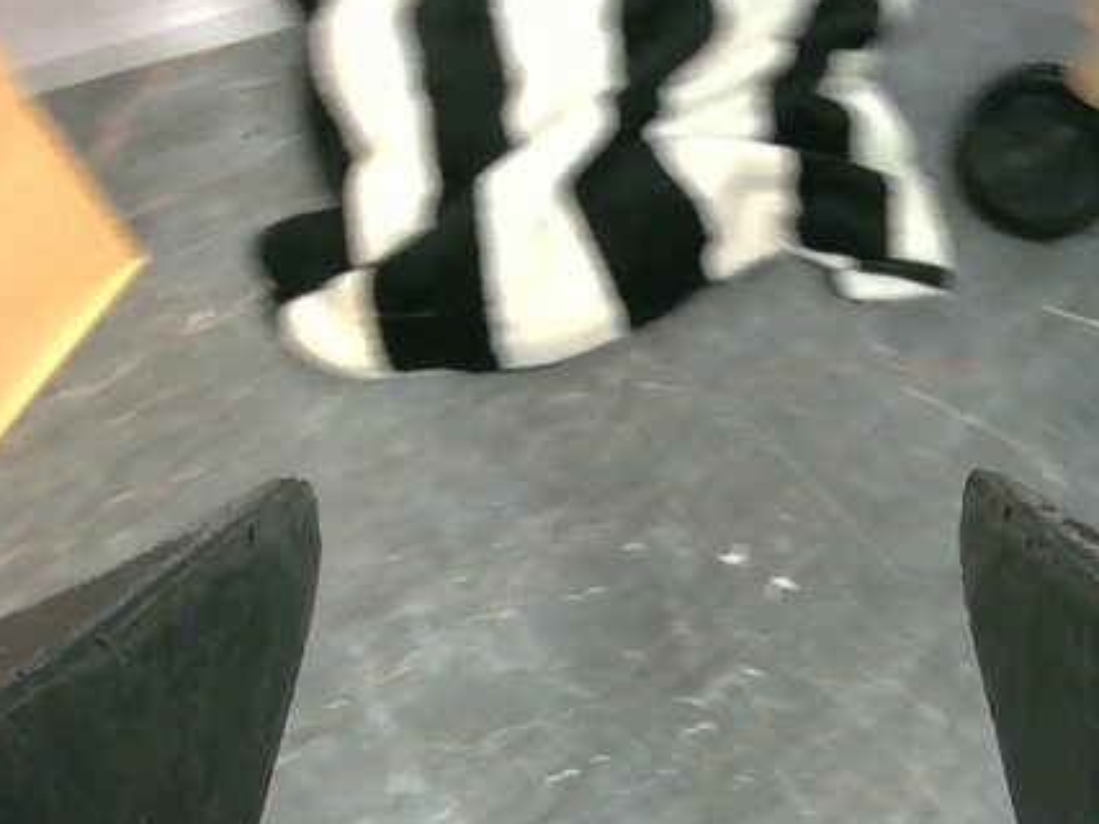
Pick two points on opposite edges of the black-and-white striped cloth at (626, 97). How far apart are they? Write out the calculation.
True span: about 29.0 cm
Edge pixels: (314, 145), (876, 60)
Span in the image = sqrt((876 - 314)^2 + (145 - 60)^2) = 568 px
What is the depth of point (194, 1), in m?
0.586
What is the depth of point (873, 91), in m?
0.575
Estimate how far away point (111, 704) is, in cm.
9.1
